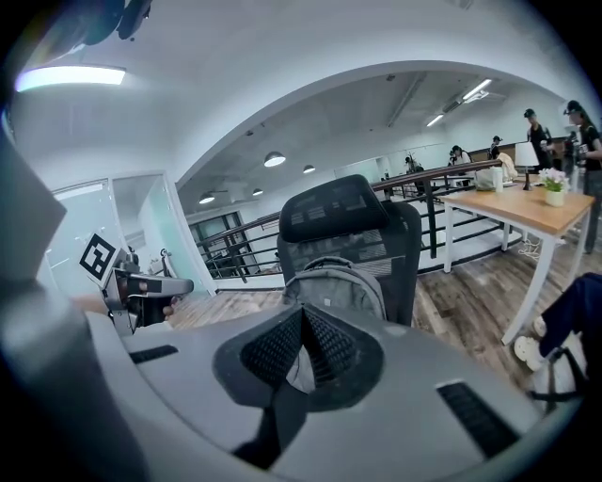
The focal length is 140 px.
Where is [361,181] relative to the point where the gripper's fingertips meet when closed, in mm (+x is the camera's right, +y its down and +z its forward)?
(160, -201, 236)

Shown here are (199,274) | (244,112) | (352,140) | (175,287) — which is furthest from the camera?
(352,140)

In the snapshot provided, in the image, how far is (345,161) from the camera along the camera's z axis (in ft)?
16.88

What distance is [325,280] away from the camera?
14.49 inches

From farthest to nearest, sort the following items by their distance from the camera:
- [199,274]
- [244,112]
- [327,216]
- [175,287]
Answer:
[199,274] > [244,112] > [327,216] > [175,287]

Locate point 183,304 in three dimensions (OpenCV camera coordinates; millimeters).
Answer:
(-2394, 1340, 2213)

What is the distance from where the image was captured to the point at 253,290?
1993mm

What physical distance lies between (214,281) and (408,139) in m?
7.35

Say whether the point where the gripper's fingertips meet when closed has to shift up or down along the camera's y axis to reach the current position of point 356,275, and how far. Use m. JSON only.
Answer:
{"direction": "down", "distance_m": 0.037}

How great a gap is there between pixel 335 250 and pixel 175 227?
2820 millimetres

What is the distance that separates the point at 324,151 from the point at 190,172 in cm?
489.9

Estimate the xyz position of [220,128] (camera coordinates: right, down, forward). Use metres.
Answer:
(-1.021, -1.357, 1.360)

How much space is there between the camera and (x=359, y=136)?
14.722ft

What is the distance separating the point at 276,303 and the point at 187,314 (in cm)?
168.9

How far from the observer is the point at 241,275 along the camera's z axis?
2.11 meters

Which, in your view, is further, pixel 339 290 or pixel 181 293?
pixel 339 290

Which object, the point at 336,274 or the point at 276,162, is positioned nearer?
the point at 336,274

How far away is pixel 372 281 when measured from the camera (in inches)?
12.31

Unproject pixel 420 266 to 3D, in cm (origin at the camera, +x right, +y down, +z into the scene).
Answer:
(123.6, 30.4, 122.8)

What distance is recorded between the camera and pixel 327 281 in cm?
36.4

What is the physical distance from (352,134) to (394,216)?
5.88 metres

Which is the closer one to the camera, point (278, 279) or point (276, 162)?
point (278, 279)

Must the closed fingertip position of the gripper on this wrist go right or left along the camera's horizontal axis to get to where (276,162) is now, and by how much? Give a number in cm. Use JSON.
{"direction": "left", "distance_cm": 63.2}

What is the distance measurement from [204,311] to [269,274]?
1.23 m

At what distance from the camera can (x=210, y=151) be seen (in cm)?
155.0

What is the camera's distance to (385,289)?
1.179 ft

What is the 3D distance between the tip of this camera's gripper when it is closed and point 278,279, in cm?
193.7
